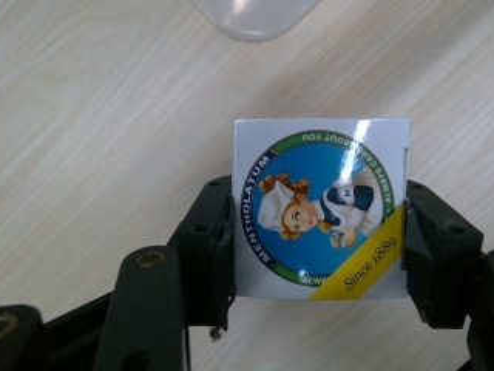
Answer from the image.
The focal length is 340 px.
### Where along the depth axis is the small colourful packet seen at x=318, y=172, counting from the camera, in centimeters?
8.8 centimeters

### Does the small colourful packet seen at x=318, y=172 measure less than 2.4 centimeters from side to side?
no

